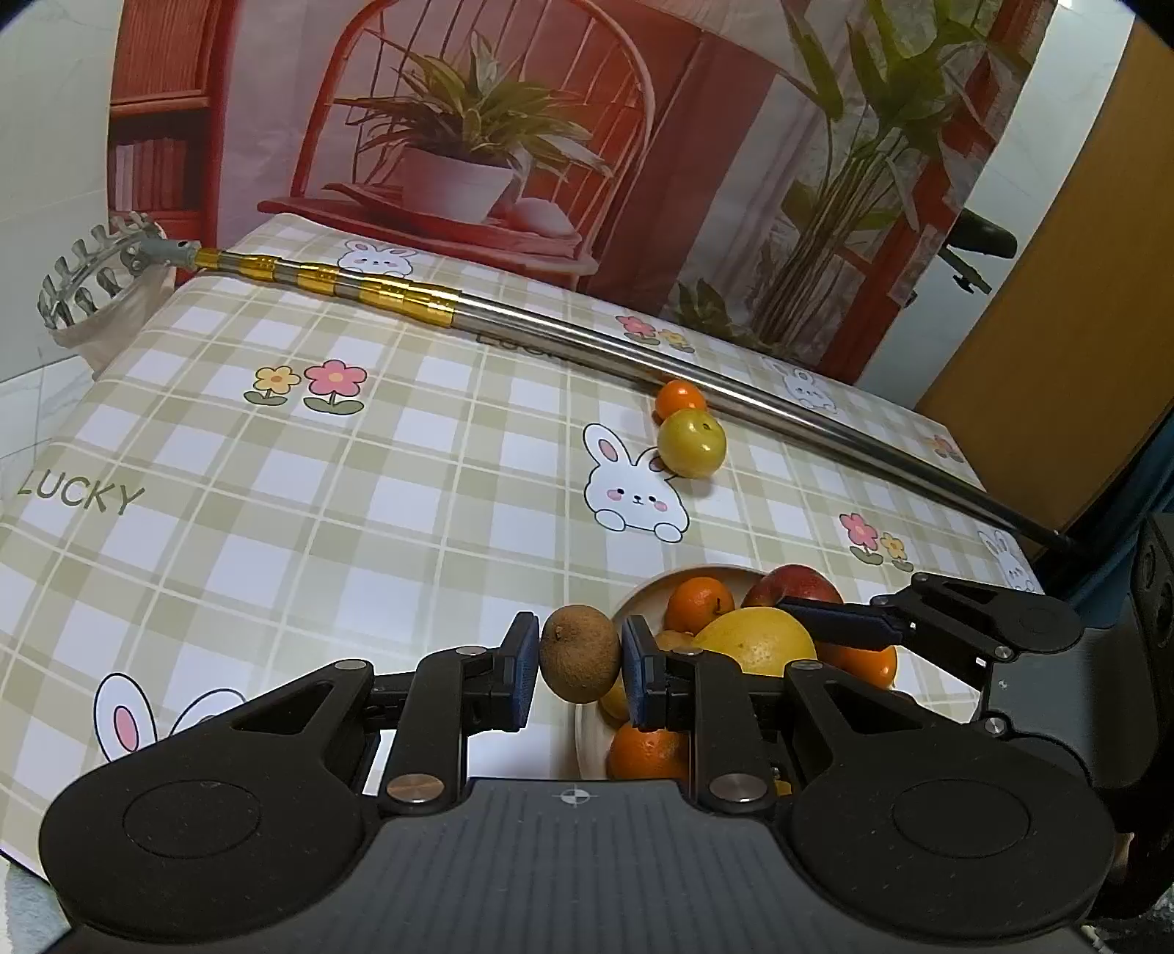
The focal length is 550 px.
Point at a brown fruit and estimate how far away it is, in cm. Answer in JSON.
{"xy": [580, 643], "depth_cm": 13.2}
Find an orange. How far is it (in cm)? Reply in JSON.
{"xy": [698, 601], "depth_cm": 25.7}
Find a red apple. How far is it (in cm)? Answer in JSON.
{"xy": [789, 581], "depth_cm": 25.7}
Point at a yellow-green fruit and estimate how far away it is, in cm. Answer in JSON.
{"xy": [764, 637], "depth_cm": 19.1}
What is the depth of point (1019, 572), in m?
0.48
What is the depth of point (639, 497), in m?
0.35
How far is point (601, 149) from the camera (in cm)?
58.4
